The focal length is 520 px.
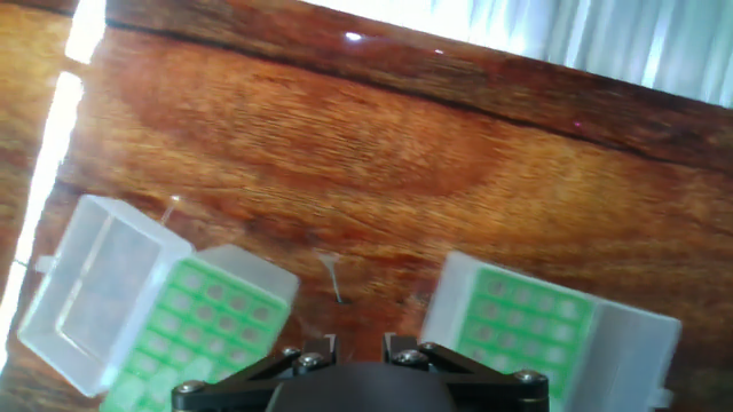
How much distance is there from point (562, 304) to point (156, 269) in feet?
0.944

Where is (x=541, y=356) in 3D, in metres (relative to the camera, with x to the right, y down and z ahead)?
(0.122, 0.111, 0.370)

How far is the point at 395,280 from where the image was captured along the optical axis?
1.639 ft

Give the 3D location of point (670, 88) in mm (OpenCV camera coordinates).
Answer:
(293, -110, 506)

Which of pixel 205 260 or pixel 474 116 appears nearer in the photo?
pixel 205 260

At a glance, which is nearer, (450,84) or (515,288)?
(515,288)

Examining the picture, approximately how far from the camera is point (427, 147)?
49.8 cm

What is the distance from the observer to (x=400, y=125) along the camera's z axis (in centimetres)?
49.6

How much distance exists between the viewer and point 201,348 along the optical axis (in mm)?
361

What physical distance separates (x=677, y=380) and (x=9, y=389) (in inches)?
25.37

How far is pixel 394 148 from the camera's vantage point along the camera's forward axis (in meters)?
0.497

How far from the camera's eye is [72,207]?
0.489 m

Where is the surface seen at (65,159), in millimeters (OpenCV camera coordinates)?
(-284, -39, 486)

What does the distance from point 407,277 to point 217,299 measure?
0.199 metres

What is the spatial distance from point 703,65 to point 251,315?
1.584ft

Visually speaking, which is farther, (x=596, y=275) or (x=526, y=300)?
(x=596, y=275)

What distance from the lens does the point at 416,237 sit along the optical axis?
1.638 feet

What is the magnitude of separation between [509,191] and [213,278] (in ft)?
0.945

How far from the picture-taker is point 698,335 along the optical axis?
1.673 feet

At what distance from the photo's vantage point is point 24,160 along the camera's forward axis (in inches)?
19.10

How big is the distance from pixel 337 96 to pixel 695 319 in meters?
0.412
